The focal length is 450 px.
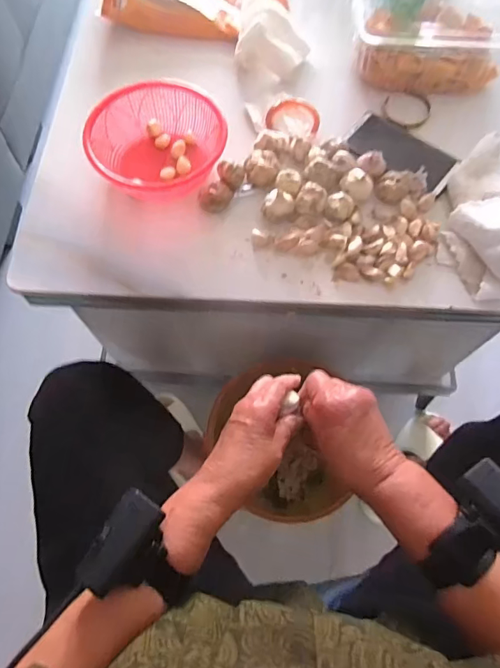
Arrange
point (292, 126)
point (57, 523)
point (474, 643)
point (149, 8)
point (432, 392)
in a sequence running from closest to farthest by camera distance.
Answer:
point (474, 643) → point (57, 523) → point (292, 126) → point (149, 8) → point (432, 392)

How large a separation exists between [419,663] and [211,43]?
0.796 metres

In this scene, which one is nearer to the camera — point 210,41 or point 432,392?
point 210,41

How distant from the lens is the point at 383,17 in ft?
1.975

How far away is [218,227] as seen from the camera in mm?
578

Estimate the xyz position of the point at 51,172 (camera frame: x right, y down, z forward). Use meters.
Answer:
(-0.259, -0.210, 0.588)

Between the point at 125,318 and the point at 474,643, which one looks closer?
the point at 474,643

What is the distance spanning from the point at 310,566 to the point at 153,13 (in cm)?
99.9

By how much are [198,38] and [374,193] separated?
386 mm

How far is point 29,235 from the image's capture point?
560 mm

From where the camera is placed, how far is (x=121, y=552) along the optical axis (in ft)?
1.058

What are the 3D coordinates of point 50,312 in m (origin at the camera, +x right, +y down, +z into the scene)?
(-0.467, -0.050, 1.054)

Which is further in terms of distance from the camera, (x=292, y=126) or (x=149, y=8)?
(x=149, y=8)

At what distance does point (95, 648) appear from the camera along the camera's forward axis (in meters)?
0.310

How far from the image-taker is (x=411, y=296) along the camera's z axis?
532mm

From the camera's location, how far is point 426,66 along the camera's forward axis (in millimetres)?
619

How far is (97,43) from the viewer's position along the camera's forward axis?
69.9cm

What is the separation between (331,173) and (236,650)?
50.4 cm

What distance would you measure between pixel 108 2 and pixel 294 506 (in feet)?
2.974

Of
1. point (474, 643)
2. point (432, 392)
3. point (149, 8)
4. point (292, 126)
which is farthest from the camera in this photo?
point (432, 392)

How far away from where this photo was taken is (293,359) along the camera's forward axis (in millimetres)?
896

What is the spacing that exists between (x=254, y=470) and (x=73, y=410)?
0.857ft

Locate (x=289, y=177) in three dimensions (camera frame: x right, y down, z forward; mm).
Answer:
(50, -197, 569)
